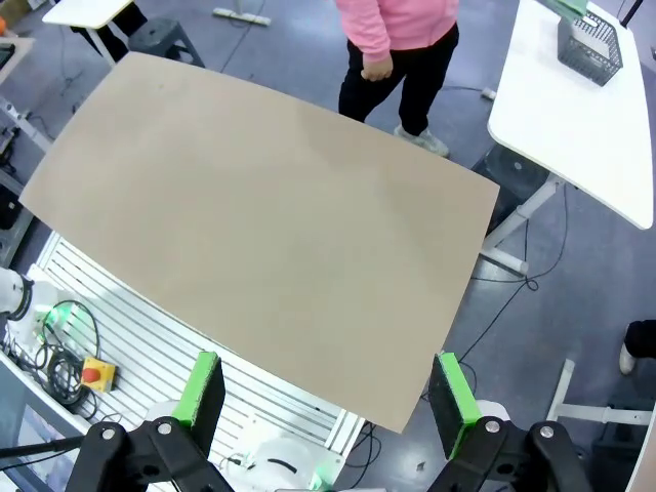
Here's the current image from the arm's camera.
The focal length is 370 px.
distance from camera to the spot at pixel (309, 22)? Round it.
218 centimetres
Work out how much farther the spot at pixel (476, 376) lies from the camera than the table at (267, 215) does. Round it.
74 centimetres
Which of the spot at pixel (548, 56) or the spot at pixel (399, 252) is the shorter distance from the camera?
the spot at pixel (399, 252)
